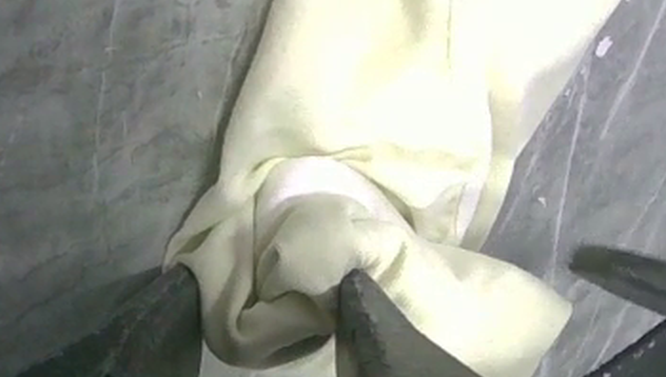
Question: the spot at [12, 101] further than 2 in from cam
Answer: yes

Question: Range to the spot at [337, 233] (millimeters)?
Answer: 146

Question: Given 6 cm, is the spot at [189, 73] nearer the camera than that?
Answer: no

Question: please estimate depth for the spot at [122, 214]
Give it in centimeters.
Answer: 13.5

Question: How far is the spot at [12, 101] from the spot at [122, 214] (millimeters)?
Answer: 29

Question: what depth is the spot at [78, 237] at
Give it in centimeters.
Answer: 13.0

